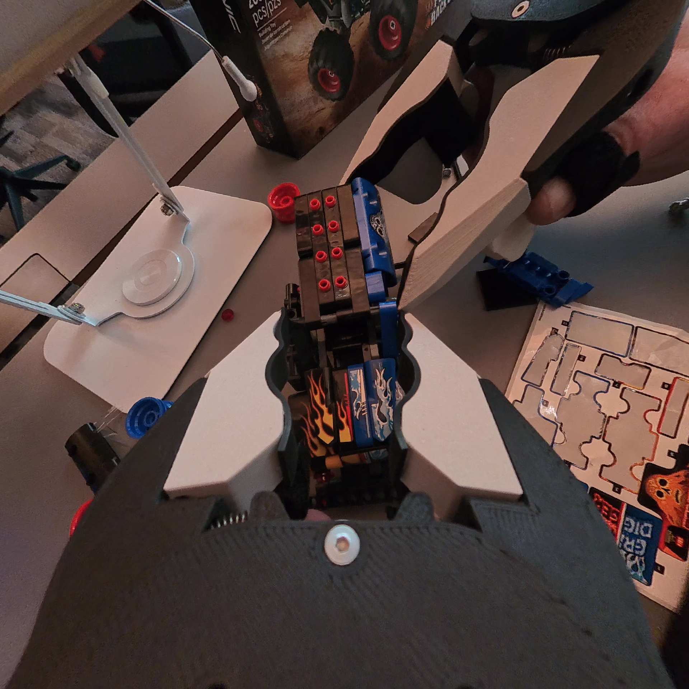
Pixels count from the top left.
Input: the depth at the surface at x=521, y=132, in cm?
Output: roughly 10.3 cm
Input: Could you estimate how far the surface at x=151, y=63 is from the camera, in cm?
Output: roughly 77.2 cm
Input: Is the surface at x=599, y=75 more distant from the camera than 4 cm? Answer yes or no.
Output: yes
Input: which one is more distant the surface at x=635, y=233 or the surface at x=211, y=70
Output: the surface at x=211, y=70
